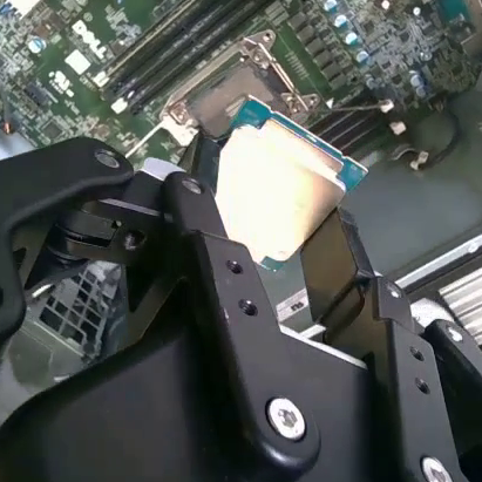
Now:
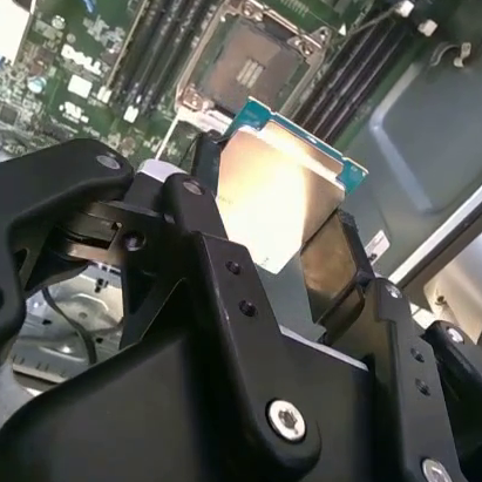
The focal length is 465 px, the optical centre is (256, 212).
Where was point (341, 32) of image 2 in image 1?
[328, 104]
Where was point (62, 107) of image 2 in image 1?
[52, 74]
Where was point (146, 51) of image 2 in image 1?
[154, 55]
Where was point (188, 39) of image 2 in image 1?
[196, 59]
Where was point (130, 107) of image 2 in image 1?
[121, 99]
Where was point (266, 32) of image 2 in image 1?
[266, 80]
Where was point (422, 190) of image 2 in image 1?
hidden
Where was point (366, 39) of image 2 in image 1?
[346, 117]
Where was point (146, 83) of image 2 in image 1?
[142, 83]
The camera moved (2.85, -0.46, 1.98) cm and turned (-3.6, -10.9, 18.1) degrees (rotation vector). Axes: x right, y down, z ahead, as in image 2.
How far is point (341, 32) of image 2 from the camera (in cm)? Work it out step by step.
Same point in image 1: (328, 104)
Lens distortion: small
Without the rotation = (328, 104) rotated by (3.6, 10.9, -18.1) degrees = (378, 35)
Disparity in x = 378 - 341 = 37 px
Pixels from centre = 378 - 256 = 122 px
Depth = (focal length * move right - pixels from centre * move ahead) / disparity = (465 * 2.85 - 122 * 1.98) / 37 = (1325.25 - 241.56) / 37 = 1083.69 / 37 = 29.3 cm
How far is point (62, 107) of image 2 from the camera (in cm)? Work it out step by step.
Same point in image 1: (52, 74)
Lens distortion: small
Without the rotation = (52, 74) rotated by (3.6, 10.9, -18.1) degrees = (112, 106)
Disparity in x = 112 - 62 = 50 px
Pixels from centre = 112 - 256 = -144 px
Depth = (focal length * move right - pixels from centre * move ahead) / disparity = (465 * 2.85 - (-144) * 1.98) / 50 = (1325.25 - (-285.12)) / 50 = 1610.37 / 50 = 32.2 cm
